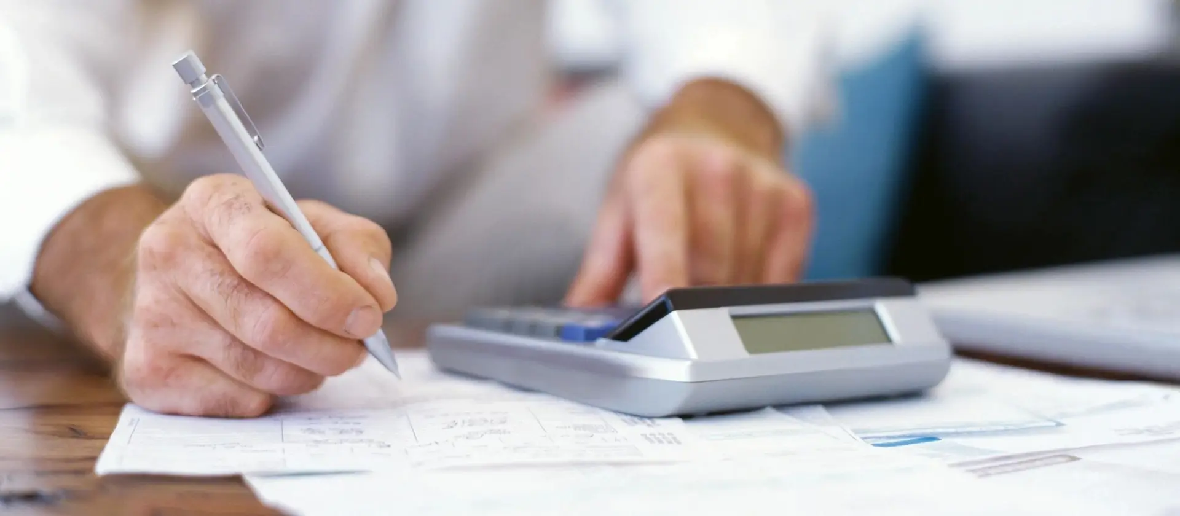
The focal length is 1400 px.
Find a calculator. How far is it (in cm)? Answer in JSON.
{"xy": [709, 349], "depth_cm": 53.0}
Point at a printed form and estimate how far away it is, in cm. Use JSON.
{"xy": [393, 433], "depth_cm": 50.2}
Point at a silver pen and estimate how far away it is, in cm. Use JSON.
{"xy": [260, 166], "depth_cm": 51.6}
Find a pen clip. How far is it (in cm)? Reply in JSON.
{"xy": [238, 110], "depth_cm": 51.5}
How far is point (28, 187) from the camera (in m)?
0.66
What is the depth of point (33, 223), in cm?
65.6
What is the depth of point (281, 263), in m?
0.51
